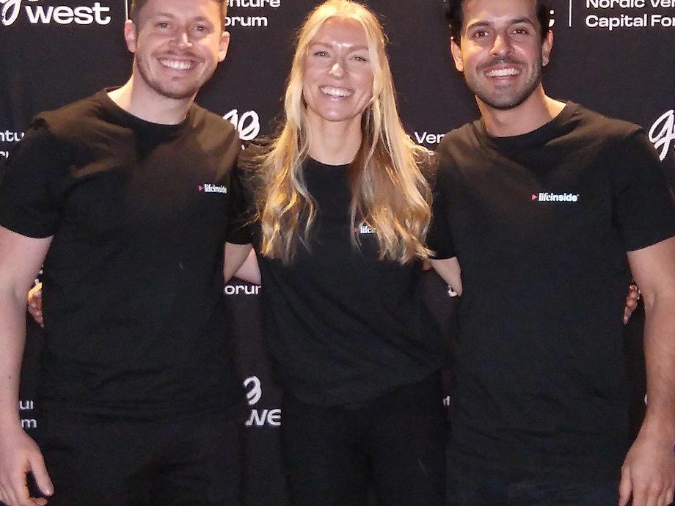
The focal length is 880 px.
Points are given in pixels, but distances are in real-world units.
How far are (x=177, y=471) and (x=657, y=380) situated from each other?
1070mm

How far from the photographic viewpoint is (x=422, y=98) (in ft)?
8.29

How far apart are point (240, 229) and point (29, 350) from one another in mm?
932

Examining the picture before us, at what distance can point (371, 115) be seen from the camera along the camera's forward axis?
2.00m

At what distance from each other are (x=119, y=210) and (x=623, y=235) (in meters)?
1.09

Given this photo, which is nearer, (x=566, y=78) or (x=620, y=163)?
(x=620, y=163)

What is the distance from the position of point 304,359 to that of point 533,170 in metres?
0.64

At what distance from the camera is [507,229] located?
1885 mm

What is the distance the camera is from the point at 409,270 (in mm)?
1927

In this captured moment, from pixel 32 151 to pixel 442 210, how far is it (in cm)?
91

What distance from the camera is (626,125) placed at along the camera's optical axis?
6.24 feet

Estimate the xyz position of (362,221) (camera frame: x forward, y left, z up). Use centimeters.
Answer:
(191, -6, 7)

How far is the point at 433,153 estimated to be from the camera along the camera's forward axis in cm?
213

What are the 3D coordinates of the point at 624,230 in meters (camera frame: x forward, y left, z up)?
(1.86, -0.61, 0.05)

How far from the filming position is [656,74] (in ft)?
8.20

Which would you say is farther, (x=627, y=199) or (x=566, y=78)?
(x=566, y=78)

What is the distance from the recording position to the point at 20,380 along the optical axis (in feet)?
8.54

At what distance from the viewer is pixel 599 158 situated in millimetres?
1868

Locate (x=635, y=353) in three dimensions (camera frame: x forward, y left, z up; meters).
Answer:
(2.60, -0.88, -0.29)

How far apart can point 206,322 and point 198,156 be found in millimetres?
376

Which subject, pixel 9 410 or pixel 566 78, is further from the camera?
pixel 566 78
